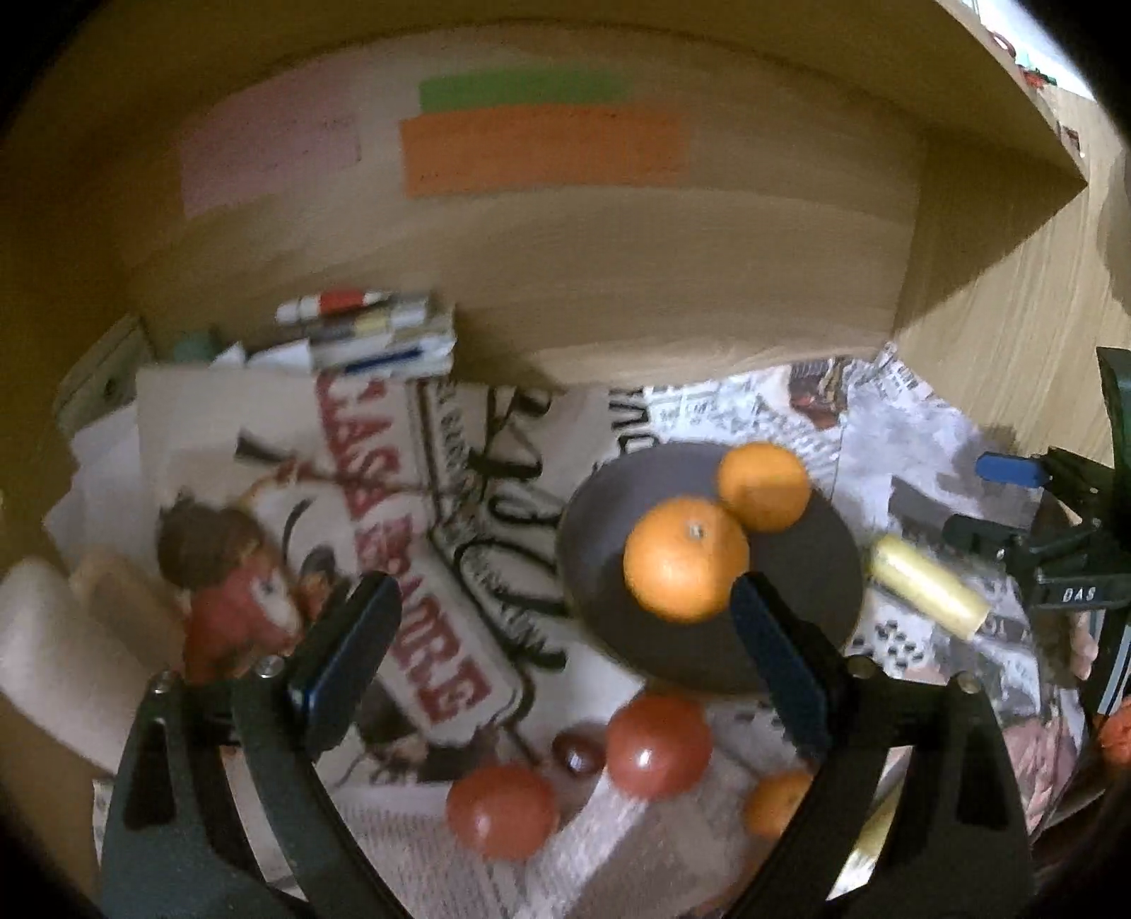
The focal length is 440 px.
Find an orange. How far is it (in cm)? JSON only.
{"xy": [685, 553], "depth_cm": 19.9}
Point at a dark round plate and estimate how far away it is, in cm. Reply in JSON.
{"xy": [811, 563], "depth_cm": 24.0}
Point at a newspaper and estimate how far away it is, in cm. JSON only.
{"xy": [445, 486], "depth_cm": 25.5}
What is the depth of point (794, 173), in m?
0.28
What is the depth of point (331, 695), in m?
0.07
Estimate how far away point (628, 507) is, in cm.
28.4
